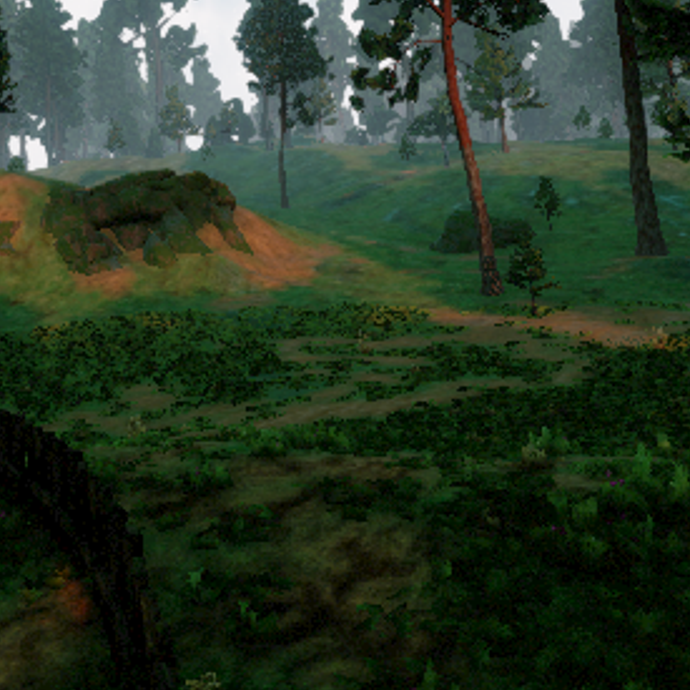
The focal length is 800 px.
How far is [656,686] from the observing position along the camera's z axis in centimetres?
573

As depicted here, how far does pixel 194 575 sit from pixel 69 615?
1.14 m

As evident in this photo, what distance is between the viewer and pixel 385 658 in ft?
21.2

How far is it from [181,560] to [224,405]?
18.3 metres

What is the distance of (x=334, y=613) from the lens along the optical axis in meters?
7.14

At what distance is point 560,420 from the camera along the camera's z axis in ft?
63.0

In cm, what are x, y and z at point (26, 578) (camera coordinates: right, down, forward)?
(-310, 221, 790)

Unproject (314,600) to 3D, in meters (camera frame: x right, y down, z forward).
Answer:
(-0.33, 2.08, 7.40)

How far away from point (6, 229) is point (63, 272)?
509 cm

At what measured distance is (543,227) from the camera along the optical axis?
59.1 meters

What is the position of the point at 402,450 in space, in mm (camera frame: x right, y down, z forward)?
(885, 1719, 15222)

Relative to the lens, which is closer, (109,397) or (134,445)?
(134,445)

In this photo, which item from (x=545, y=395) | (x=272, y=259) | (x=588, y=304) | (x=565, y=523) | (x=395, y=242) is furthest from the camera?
(x=395, y=242)

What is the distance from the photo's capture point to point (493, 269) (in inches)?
1645

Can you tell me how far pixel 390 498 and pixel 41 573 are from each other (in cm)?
373

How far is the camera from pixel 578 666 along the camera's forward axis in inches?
234

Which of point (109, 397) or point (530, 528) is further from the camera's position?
point (109, 397)

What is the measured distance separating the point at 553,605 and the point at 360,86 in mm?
39238

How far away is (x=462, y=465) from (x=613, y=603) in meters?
3.88

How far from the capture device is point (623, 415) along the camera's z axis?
19166mm

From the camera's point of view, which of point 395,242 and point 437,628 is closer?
point 437,628

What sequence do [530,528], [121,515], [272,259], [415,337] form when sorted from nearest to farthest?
[121,515], [530,528], [415,337], [272,259]

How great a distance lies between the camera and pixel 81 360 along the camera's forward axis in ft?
106
